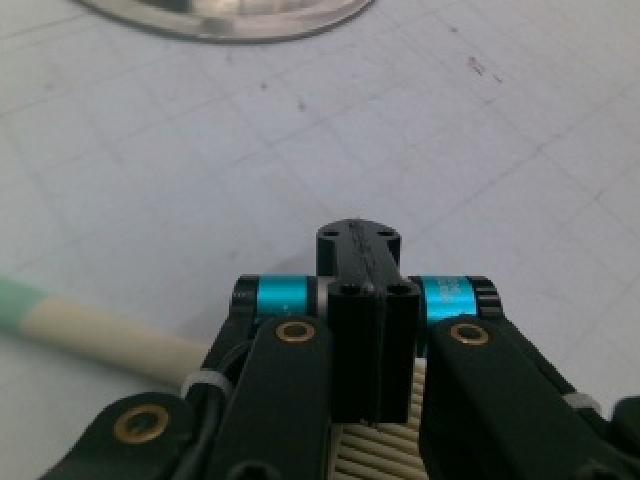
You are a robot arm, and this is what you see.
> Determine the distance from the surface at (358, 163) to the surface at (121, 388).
8.9 cm
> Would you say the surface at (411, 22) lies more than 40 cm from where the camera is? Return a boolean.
False
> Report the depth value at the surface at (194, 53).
15.2 cm
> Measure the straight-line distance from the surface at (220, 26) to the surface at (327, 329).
12.8 cm
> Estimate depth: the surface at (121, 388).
9.8 cm
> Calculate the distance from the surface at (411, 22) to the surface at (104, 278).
14.9 cm
